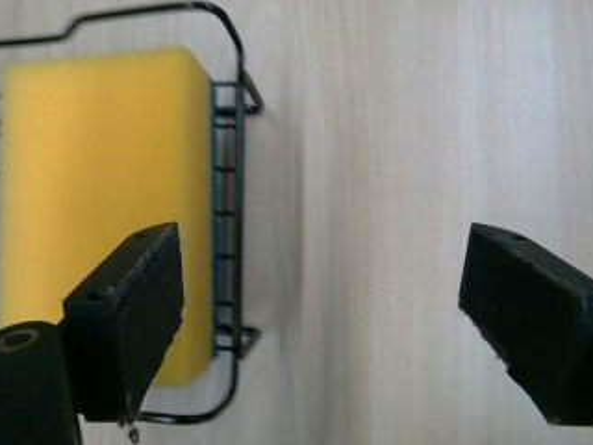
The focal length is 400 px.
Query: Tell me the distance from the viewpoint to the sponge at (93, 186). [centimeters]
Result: 13.7 centimeters or so.
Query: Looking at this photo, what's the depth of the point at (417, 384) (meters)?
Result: Looks like 0.180 meters.
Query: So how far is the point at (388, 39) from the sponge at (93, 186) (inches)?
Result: About 5.7 inches, straight-line.
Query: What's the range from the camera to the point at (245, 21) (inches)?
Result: It's about 7.8 inches away.
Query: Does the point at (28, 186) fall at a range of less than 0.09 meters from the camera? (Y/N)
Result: N
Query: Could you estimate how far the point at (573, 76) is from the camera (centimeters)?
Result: Roughly 17.9 centimeters.
